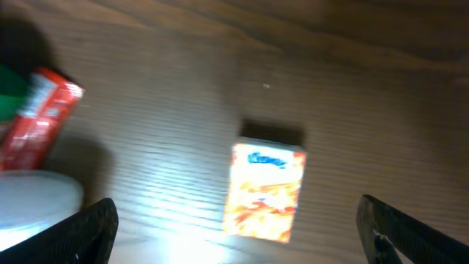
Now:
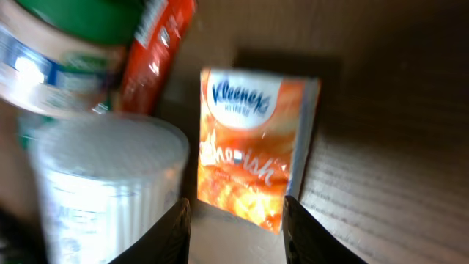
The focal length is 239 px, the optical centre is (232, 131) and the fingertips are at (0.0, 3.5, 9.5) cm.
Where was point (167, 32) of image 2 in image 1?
[56, 110]
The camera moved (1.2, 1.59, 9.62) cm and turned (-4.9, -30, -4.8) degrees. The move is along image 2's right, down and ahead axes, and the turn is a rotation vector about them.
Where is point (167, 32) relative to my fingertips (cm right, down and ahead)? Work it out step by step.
Same point in image 1: (56, 110)
Lens distortion: small
Corrected for the turn = (56, 110) rotated by (4.9, 30, 4.8) degrees = (207, 87)
Disparity in y = 87 − 32 = 55 px
Pixels from centre = 87 − 131 = -44 px
Depth = (focal length × move down − pixels from centre × move ahead) / disparity = (239 × 1.59 − (-44) × 9.62) / 55 = (380.01 − (-423.28)) / 55 = 803.29 / 55 = 14.6 cm
Right of the camera = (x − centre x) × depth / focal length = (167 − 232) × 14.6 / 239 = -4.0 cm
Down from the camera = (y − centre y) × depth / focal length = (32 − 131) × 14.6 / 239 = -6.0 cm
Offset = (right, down, depth) − fingertips = (-4.0, -6.0, 14.6) − (0.0, 3.5, 9.5) = (-4.0, -9.5, 5.1) cm
Between the fingers? no
